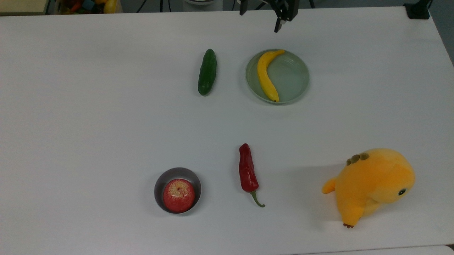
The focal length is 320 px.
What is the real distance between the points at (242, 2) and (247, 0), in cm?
1.9
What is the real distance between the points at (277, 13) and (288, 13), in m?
0.028
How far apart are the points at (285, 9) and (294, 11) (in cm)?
2.2
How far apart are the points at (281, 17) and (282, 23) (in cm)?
1.9
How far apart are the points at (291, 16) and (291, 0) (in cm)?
3.5
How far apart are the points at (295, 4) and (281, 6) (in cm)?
3.3
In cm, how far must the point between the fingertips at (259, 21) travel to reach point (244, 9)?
4.4
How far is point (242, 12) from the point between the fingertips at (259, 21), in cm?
4.4
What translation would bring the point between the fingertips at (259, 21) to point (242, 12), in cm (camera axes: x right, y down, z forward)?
-3.9, -2.1, 0.2
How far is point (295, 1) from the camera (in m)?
0.634
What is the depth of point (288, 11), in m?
0.640
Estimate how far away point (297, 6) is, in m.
0.643
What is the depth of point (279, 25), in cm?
68.4
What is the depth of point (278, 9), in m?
0.648
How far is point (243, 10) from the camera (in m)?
0.719
